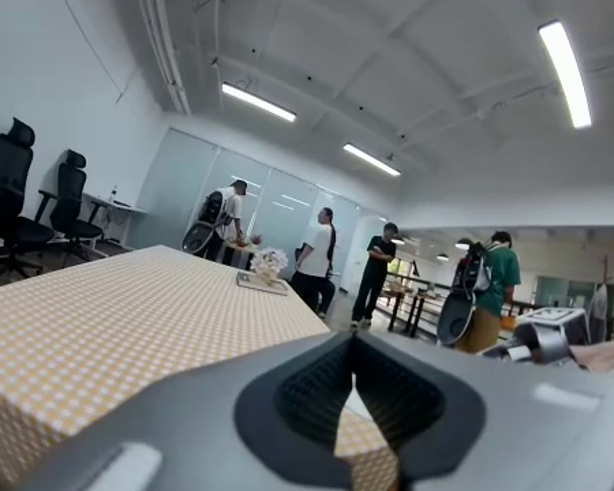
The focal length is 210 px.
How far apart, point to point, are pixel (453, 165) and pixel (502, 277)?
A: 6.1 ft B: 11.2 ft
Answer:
B
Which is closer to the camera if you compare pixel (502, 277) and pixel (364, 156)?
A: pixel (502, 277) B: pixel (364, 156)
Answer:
A
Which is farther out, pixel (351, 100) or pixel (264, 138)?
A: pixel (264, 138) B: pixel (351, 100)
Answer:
A
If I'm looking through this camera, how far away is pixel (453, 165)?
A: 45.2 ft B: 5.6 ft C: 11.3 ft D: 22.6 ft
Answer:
C
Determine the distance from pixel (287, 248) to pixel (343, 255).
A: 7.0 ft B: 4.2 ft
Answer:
B
